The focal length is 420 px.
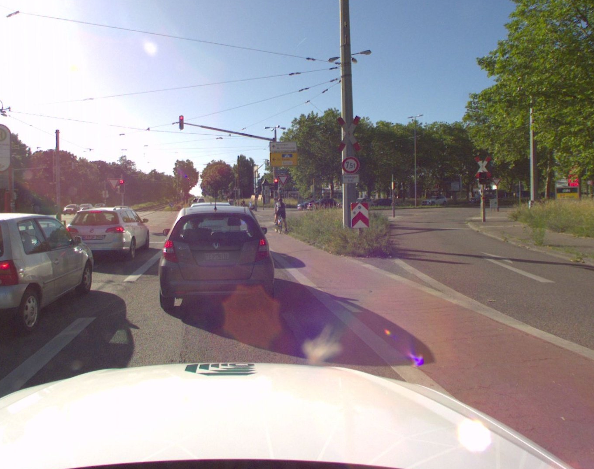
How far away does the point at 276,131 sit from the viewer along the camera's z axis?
63485 millimetres

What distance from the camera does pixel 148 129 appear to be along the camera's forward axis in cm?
2025

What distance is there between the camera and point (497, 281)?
915 cm

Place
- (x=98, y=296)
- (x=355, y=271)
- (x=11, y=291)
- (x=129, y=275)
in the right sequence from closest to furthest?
(x=11, y=291), (x=98, y=296), (x=129, y=275), (x=355, y=271)

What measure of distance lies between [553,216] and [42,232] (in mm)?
21399

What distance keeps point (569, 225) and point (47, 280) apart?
19569 millimetres

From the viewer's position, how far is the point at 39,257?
16.2ft

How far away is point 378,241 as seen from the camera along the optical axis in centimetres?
1342

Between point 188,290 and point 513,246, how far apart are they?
13.1 metres

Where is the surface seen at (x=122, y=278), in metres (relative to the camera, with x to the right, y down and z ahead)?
(-3.64, 0.92, 8.35)

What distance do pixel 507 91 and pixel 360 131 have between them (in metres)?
59.7

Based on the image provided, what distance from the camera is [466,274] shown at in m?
9.78

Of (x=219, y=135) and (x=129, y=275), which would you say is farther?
(x=219, y=135)

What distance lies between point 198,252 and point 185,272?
15.4 inches

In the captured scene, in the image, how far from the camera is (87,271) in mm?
6917

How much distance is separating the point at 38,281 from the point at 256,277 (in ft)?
9.27

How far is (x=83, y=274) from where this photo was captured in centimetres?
667

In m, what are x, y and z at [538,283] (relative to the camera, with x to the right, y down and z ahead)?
(4.26, 0.85, 8.92)

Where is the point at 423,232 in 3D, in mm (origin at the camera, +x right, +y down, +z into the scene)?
(5487, -140, 21037)

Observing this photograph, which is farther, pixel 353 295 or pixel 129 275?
pixel 129 275

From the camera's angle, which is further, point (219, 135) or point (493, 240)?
point (219, 135)

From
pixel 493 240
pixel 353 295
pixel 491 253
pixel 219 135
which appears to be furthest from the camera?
pixel 219 135

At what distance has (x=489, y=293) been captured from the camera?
795 centimetres
